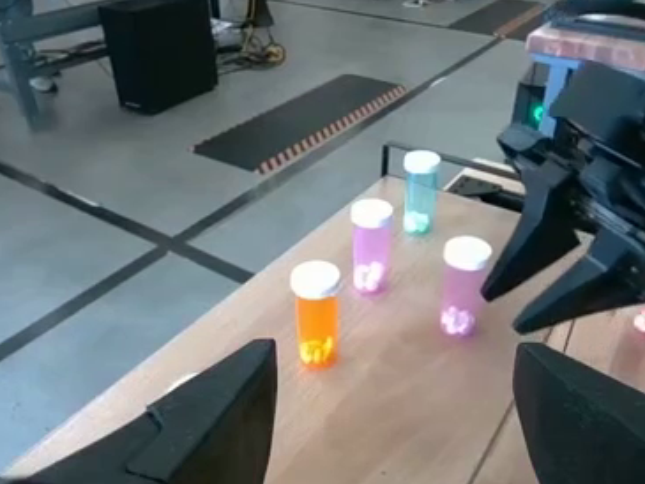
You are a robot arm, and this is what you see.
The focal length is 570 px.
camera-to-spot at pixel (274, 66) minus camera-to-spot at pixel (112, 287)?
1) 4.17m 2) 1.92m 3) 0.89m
2

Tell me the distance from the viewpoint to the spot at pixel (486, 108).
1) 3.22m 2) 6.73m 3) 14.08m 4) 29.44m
1

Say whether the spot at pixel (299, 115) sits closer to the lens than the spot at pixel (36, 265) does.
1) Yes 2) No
2

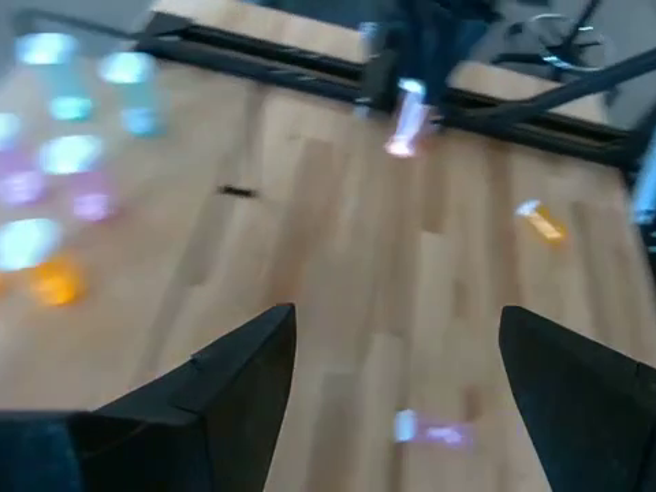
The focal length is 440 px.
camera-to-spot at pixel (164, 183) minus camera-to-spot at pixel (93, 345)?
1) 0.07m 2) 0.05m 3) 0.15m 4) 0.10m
1

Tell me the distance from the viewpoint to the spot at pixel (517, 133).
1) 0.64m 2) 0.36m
1

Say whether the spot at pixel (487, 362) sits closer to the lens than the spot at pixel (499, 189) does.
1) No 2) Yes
2

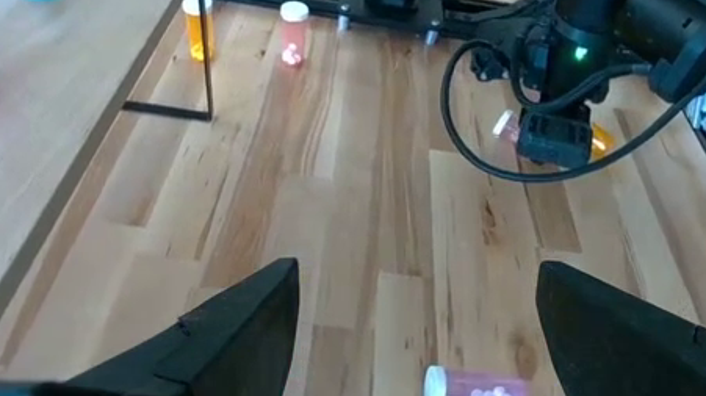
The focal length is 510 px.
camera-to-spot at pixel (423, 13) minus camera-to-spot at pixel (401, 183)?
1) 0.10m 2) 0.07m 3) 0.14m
3

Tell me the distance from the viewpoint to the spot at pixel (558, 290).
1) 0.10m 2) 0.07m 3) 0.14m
1

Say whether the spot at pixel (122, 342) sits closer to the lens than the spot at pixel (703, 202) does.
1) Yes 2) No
1

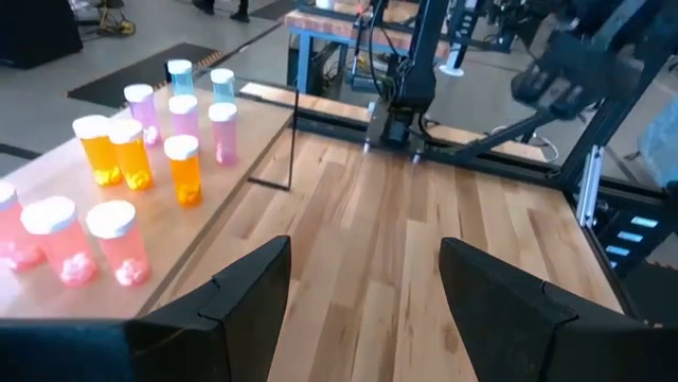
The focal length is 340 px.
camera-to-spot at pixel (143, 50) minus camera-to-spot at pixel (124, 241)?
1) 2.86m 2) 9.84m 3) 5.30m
1

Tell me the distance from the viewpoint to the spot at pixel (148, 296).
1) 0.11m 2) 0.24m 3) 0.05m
2

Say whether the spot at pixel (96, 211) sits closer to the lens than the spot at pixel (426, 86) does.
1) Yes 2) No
1

